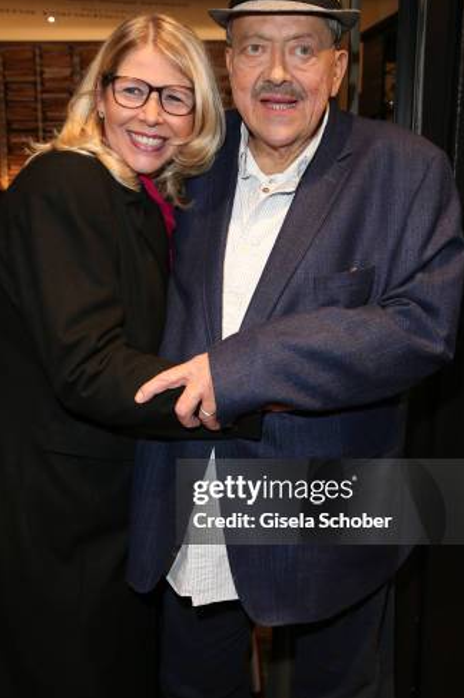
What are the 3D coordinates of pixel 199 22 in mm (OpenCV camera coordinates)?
(-315, -3196, 7031)

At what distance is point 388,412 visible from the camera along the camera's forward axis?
1.36 metres

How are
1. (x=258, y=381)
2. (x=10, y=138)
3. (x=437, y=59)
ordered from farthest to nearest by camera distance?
(x=10, y=138)
(x=437, y=59)
(x=258, y=381)

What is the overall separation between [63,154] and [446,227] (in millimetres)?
668

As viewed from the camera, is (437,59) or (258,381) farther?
(437,59)

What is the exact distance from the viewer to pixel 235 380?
1.12 metres

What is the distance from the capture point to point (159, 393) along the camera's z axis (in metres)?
1.14

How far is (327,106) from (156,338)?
21.3 inches

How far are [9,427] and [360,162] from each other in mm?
800

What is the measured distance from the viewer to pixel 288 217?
1244 mm

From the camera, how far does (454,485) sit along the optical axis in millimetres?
1787

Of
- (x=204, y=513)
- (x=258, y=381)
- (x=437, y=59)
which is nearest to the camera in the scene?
(x=258, y=381)

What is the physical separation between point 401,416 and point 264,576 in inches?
18.9

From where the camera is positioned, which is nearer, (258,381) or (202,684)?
(258,381)

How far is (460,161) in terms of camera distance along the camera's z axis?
1.64 metres

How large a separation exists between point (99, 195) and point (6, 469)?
1.76ft

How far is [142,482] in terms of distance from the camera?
1344mm

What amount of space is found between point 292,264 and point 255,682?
117cm

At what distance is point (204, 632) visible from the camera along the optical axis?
4.85ft

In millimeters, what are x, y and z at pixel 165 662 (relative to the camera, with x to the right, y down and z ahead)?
(-143, 676, 1535)

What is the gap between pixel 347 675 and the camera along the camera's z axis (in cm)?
143

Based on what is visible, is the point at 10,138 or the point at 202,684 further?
the point at 10,138

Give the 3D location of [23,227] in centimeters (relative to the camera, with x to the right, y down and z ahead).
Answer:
(-35, -21, 121)
